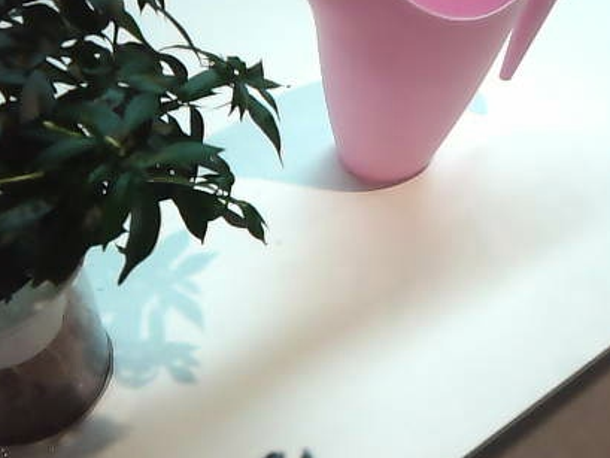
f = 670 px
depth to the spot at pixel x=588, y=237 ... 56 centimeters
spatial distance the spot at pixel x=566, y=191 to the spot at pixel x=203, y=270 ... 33 centimeters
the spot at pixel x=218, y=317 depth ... 49 centimeters
